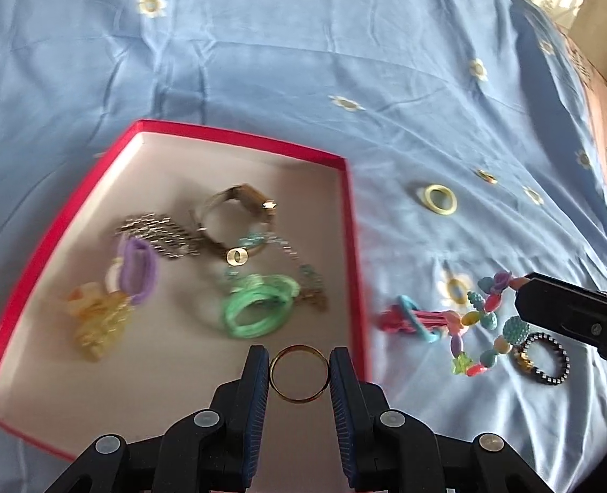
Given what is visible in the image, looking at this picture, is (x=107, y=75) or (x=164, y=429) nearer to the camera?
(x=164, y=429)

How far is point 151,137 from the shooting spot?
0.961 ft

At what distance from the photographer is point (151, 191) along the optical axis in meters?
0.258

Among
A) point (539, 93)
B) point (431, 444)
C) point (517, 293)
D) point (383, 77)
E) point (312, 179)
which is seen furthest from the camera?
point (539, 93)

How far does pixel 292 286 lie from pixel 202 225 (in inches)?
3.32

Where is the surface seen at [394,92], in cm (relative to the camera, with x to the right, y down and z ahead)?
(14.8, -25.4, 48.6)

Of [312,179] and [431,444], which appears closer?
[431,444]

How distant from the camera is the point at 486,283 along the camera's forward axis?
5.41 inches

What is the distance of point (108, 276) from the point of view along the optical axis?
174 millimetres

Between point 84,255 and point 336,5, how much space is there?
52.8 cm

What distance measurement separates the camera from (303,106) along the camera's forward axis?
402 mm

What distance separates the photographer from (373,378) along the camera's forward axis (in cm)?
18.9

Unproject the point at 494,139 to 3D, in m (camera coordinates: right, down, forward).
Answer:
(0.361, -0.210, 0.530)

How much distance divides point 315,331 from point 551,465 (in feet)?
0.711

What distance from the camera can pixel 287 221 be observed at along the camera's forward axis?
0.270 meters

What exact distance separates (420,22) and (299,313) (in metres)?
0.586

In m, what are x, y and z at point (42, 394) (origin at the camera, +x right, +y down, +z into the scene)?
(-0.150, 0.081, 0.131)

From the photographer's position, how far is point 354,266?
224 mm

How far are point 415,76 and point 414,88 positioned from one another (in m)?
0.028

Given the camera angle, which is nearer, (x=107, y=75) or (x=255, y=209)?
(x=255, y=209)

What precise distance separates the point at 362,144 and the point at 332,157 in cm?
6.2

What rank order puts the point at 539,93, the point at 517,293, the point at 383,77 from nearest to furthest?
the point at 517,293 → the point at 383,77 → the point at 539,93

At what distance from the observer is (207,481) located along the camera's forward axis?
59mm
